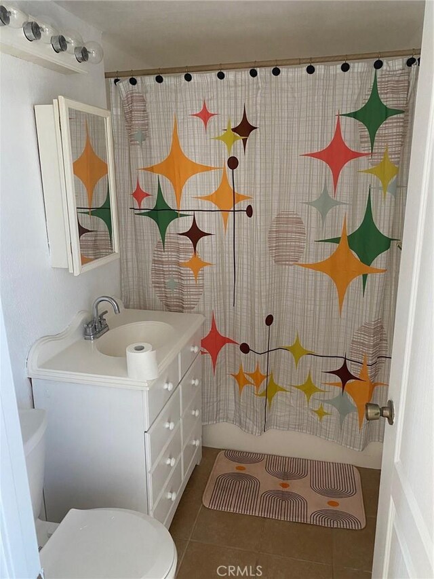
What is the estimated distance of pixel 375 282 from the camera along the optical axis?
2213 millimetres

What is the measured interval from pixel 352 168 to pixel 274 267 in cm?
60

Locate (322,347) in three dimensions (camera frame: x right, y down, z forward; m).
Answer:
(0.55, 0.31, 2.38)

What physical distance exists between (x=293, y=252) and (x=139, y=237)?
2.70 feet

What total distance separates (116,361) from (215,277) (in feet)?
2.62

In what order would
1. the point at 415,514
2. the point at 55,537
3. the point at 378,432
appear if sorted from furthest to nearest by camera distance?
the point at 378,432 > the point at 55,537 > the point at 415,514

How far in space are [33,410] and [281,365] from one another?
136cm

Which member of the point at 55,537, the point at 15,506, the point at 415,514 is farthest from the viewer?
the point at 55,537

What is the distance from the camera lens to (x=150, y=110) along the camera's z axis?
225 cm

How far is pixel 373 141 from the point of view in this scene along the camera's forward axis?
6.80ft

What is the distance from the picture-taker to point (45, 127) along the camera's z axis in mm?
1696

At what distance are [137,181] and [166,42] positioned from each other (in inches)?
26.9

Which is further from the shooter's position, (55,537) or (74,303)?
(74,303)

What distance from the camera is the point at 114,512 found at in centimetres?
154

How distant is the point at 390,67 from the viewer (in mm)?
1983

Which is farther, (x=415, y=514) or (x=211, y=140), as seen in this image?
(x=211, y=140)

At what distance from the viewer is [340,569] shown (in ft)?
6.19

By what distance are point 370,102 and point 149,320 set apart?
57.1 inches

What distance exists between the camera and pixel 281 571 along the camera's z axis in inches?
73.8

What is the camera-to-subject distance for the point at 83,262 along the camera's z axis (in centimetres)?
189

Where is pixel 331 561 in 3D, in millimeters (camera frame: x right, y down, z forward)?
(488, 1155, 1925)

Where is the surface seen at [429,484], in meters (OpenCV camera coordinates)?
(0.41, 0.37, 0.87)

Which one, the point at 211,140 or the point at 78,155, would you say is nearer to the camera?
the point at 78,155
